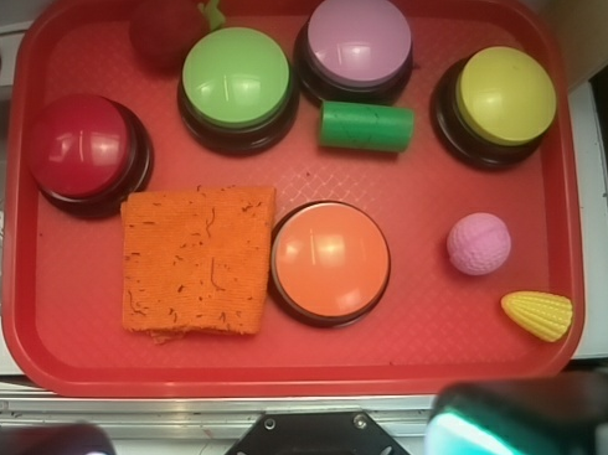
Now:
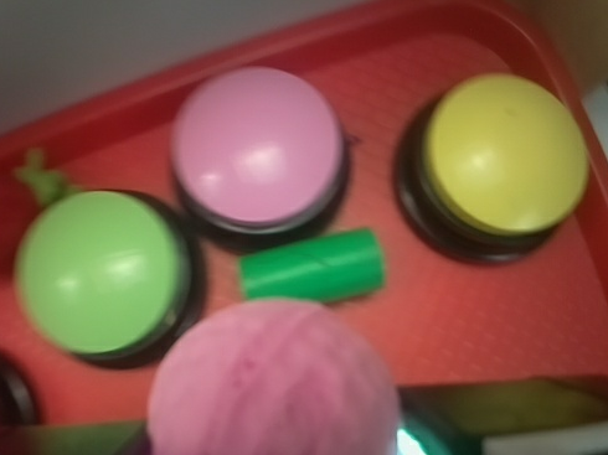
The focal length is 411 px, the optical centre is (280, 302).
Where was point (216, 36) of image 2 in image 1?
out of view
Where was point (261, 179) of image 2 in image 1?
[356, 55]
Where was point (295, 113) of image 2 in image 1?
[388, 26]
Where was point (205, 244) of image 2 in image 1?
[300, 95]
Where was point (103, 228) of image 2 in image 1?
[251, 51]
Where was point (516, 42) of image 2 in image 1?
[537, 41]
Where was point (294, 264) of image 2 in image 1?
[358, 113]
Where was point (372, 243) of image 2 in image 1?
[410, 117]
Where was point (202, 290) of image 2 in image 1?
[291, 120]
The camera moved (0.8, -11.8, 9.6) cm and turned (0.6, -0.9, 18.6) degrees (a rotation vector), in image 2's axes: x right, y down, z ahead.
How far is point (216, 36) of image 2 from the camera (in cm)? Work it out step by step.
In image 1: out of view, so can't triangulate
Estimated depth ≈ 19.3 cm
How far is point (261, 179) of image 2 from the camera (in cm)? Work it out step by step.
In image 1: (356, 55)
Lens distortion: too large to triangulate
Estimated depth ≈ 17.0 cm
